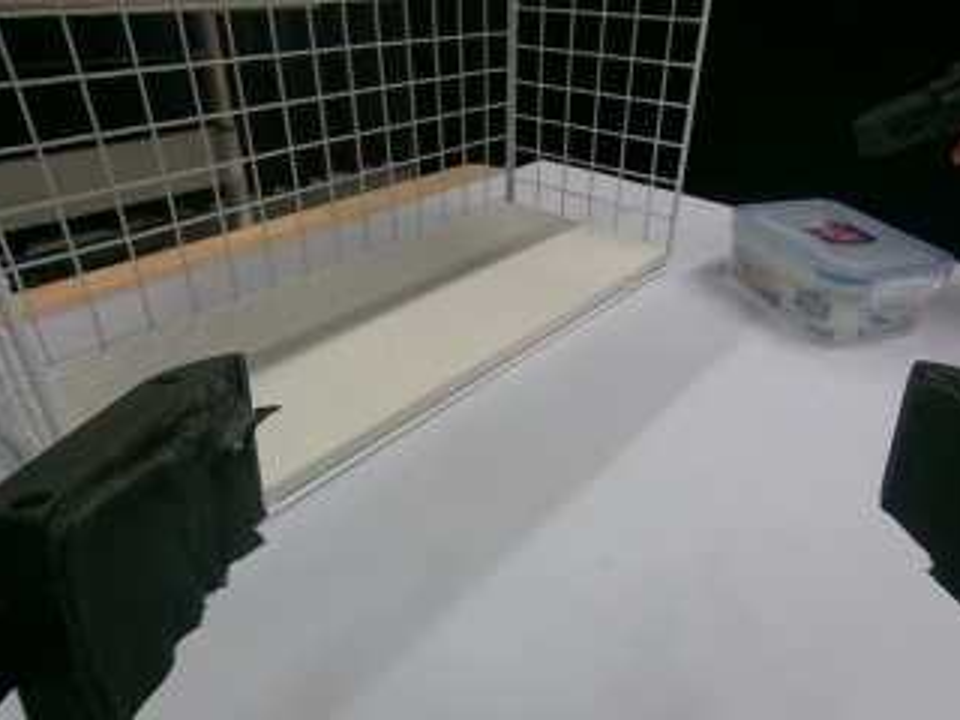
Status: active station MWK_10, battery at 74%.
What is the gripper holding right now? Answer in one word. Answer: Nothing
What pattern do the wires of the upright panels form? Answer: A square grid
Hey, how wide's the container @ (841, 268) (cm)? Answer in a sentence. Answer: From the image, the width of the container @ (841, 268) is estimated at 12.9 cm.
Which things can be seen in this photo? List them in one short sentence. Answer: There is a wire rack with a pale board at its base, a clear lidded plastic box, a white surface and dark gripper fingers.
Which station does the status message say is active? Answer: The active station is MWK_10.
